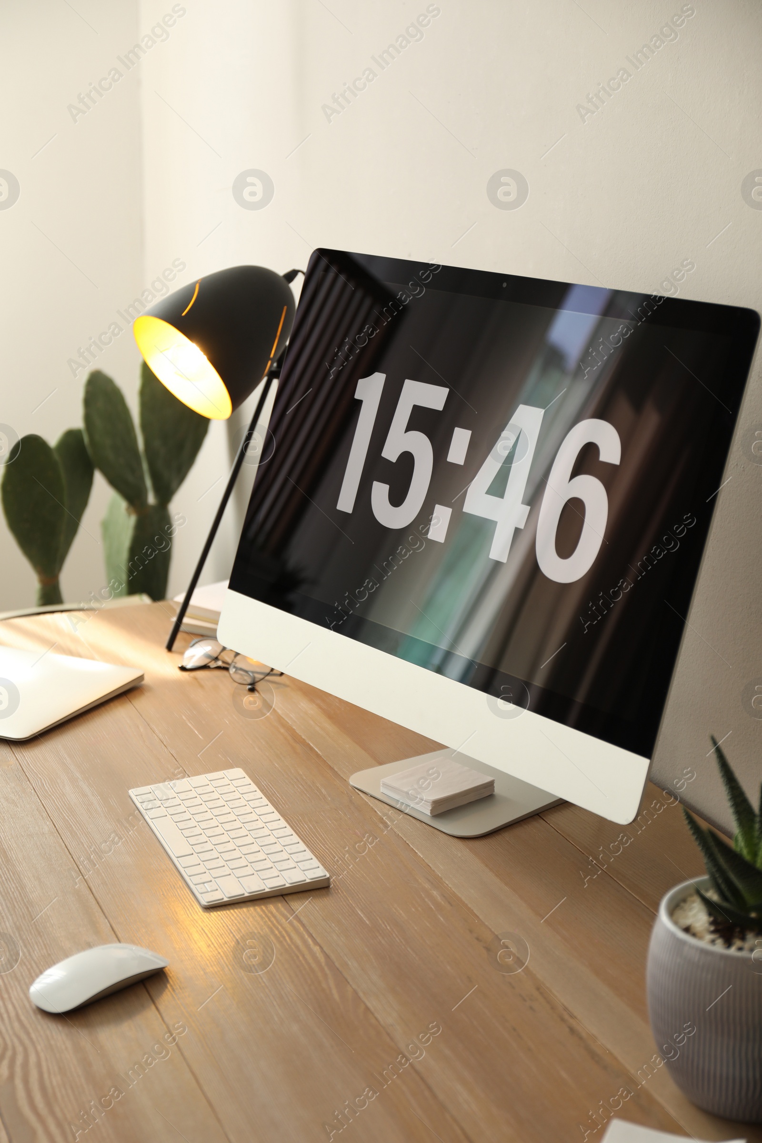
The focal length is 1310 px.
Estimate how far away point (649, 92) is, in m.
1.253
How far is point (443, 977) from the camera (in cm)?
105.3
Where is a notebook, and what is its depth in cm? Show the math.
Location: (437, 786)
Edges: (381, 787), (494, 783)
Apparent size = sqrt((494 - 381)^2 + (787 - 783)^2) = 113 px
True size ≈ 11.1 cm
Distance = focal length * true size / apparent size = 1310 * 11.1 / 113 = 128.7 cm
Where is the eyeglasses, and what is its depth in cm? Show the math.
Location: (225, 658)
Edges: (185, 650), (279, 677)
Apparent size = sqrt((279 - 185)^2 + (677 - 650)^2) = 98 px
True size ≈ 11.8 cm
Distance = focal length * true size / apparent size = 1310 * 11.8 / 98 = 157.7 cm
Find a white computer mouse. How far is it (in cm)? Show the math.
Location: (93, 975)
Edges: (30, 997), (158, 955)
Apparent size = sqrt((158 - 30)^2 + (997 - 955)^2) = 135 px
True size ≈ 10.5 cm
Distance = focal length * true size / apparent size = 1310 * 10.5 / 135 = 101.9 cm
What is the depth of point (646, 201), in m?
1.274
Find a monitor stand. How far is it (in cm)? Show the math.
Location: (473, 812)
Edges: (350, 780), (557, 805)
Apparent size = sqrt((557 - 350)^2 + (805 - 780)^2) = 209 px
True size ≈ 20.4 cm
Distance = focal length * true size / apparent size = 1310 * 20.4 / 209 = 127.9 cm
